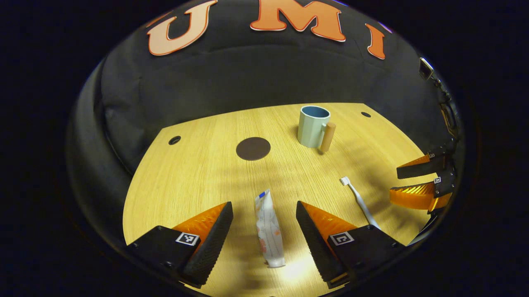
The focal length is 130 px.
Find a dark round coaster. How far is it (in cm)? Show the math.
Position in the image: (252, 149)
Endpoints: (236, 148), (270, 148)
Size in the image = 270 - 236 = 34 px
Actual size ≈ 8.5 cm
Depth = focal length × actual size / size in the image = 130 × 8.5 / 34 = 32.5 cm
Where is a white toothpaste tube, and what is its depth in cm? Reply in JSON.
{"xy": [269, 232], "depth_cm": 16.2}
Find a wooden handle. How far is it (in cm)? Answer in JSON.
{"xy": [331, 126], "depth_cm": 22.5}
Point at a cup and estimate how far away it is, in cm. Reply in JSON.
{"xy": [315, 129], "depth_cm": 25.9}
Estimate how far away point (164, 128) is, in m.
0.457
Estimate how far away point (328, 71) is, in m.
0.378
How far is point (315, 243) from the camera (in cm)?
7.4
